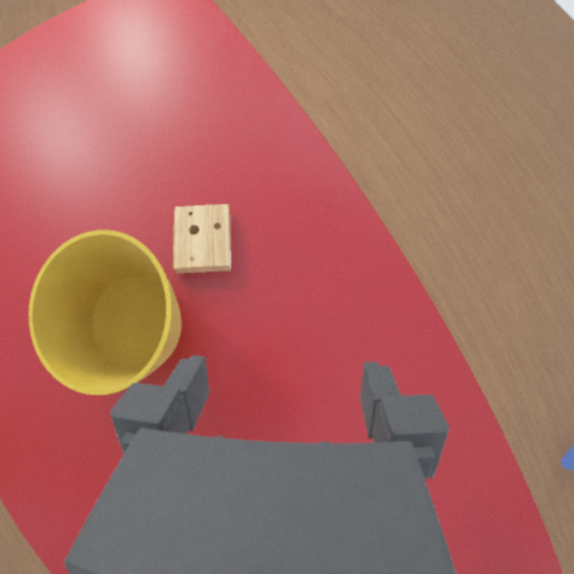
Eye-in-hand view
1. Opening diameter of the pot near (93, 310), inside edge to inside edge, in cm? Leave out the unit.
11.3
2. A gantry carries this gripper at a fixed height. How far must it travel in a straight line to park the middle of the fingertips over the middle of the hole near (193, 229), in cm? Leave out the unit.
14.7
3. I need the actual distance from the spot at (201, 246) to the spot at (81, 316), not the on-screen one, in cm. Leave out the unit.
13.4
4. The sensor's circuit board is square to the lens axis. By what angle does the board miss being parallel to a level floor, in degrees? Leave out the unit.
13
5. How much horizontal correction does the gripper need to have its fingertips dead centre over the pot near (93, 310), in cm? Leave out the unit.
13.7
